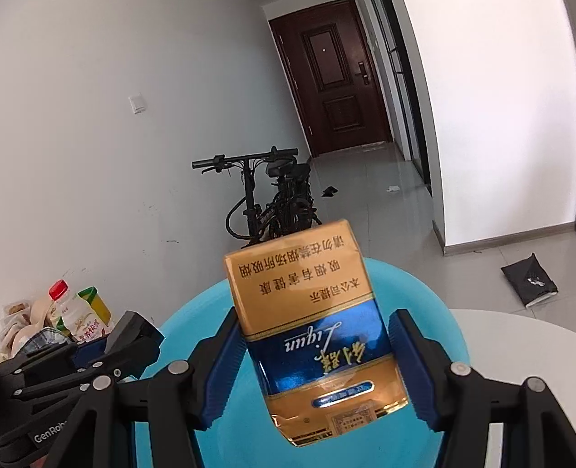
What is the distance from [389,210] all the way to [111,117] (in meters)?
1.927

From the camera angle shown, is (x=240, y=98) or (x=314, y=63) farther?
(x=314, y=63)

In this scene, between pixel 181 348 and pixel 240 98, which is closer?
pixel 181 348

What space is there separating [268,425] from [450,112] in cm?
131.2

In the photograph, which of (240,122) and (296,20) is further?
(296,20)

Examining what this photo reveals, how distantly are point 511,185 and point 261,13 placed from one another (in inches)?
138.44

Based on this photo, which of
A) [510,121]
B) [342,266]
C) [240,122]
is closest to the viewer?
[342,266]

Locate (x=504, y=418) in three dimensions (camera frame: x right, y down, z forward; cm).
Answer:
(6.1, 5.4, 4.8)

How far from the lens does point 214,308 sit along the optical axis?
12.32 inches

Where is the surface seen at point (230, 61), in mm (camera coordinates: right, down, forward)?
(-519, -1444, 1994)

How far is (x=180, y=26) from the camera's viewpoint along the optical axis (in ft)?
4.459

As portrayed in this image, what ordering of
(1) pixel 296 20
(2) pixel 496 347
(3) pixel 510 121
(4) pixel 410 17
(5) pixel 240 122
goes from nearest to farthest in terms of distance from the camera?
1. (2) pixel 496 347
2. (4) pixel 410 17
3. (3) pixel 510 121
4. (5) pixel 240 122
5. (1) pixel 296 20

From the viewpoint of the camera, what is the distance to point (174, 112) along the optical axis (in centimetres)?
135.3

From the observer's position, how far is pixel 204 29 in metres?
1.629

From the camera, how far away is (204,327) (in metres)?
0.303

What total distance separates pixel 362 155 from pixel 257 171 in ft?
6.139

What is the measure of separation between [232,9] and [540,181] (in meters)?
2.933

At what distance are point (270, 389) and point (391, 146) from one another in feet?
12.578

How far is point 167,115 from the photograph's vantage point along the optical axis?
50.88 inches

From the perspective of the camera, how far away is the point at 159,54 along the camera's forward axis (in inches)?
47.34

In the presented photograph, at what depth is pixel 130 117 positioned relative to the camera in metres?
1.052

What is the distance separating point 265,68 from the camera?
9.050 ft

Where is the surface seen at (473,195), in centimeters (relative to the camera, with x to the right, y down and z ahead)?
(94.3, -20.6, 119.1)
